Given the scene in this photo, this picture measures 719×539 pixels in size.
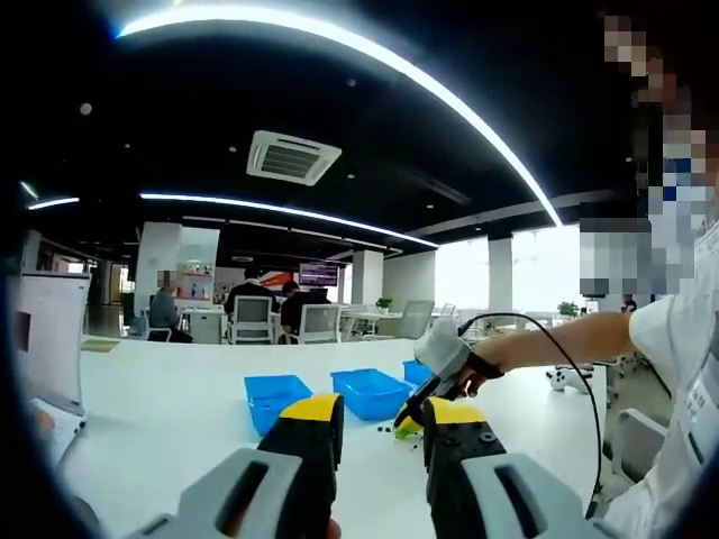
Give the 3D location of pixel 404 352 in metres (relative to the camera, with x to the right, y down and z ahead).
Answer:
(0.137, 0.286, 1.109)

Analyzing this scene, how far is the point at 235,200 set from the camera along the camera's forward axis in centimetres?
311.8

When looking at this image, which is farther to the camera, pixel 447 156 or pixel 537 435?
pixel 447 156

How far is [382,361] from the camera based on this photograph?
36.24 inches

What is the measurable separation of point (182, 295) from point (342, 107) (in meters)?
3.450

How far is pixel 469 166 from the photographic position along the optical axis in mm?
2644

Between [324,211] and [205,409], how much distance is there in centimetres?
430.8

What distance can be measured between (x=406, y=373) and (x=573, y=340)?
488mm

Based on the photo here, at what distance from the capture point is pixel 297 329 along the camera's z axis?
2.376 metres

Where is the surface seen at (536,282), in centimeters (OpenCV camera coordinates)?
(320.5, -20.3, 397.4)

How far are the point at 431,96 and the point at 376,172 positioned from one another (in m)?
1.582

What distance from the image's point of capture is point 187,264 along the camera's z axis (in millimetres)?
2933

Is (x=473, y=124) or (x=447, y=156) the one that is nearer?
(x=473, y=124)

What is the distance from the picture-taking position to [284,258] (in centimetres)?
527.1

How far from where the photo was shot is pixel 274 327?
8.581 ft

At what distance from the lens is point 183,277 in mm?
2869

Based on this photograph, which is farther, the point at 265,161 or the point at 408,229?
the point at 408,229
